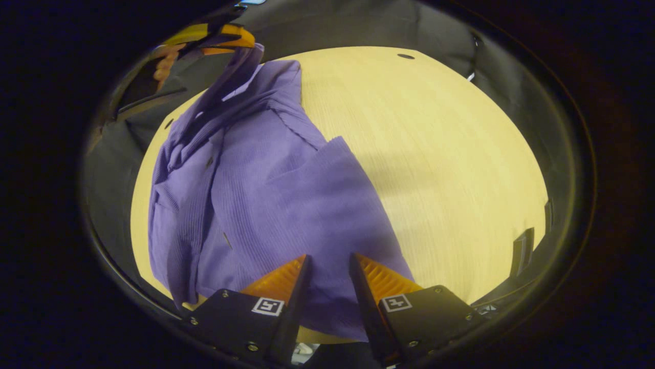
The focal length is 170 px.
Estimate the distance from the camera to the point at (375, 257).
5 inches
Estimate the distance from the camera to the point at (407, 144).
6 inches
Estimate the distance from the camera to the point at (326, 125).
8 inches
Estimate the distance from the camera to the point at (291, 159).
7 inches
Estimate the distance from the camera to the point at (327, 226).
5 inches
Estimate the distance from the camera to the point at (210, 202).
7 inches
